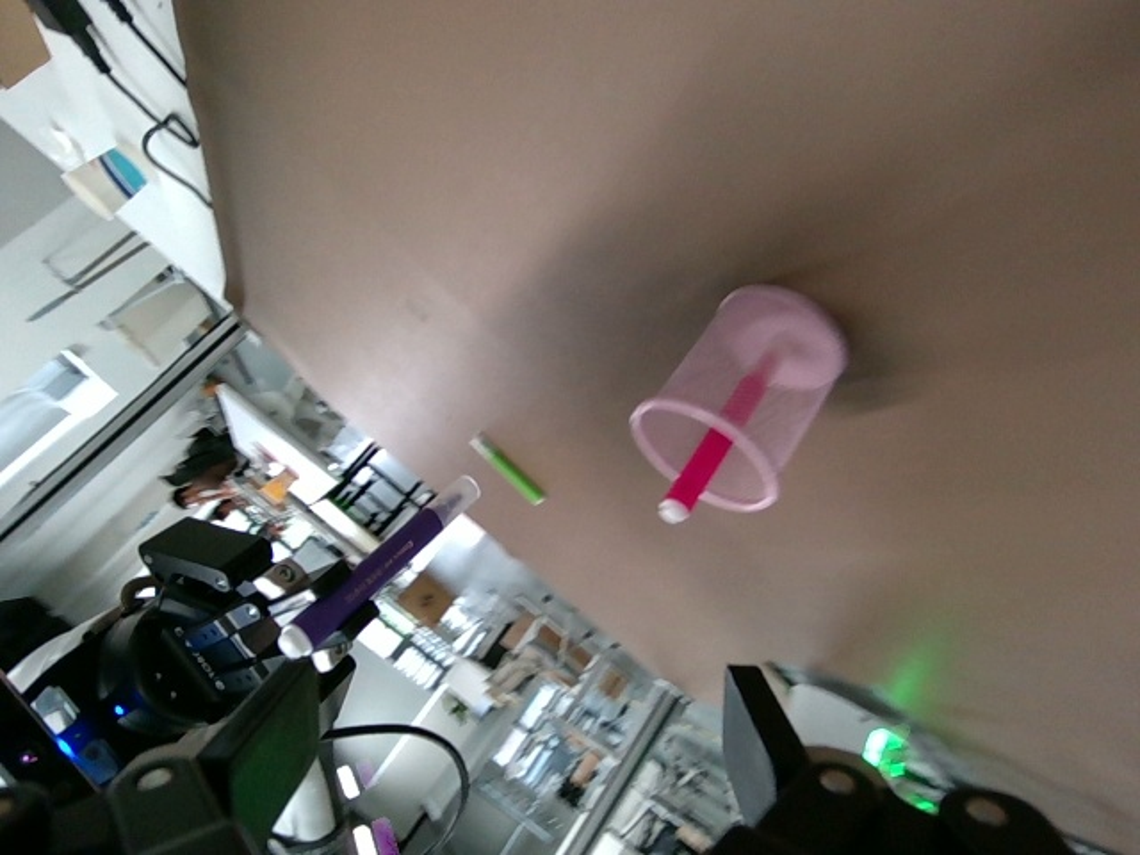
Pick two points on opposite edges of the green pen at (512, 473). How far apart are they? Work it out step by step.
Actual size ≈ 12.9 cm
Edges: (474, 437), (541, 501)
Apparent size = √((541 − 474)² + (501 − 437)²) = 93 px
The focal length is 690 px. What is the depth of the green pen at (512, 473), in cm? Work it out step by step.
Distance from the camera = focal length × actual size / apparent size = 690 × 12.9 / 93 = 95.7 cm
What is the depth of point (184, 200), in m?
0.921
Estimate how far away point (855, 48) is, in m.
0.263
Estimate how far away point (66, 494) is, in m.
1.117
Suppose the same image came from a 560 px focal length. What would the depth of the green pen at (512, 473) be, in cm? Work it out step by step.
Distance from the camera = focal length × actual size / apparent size = 560 × 12.9 / 93 = 77.7 cm
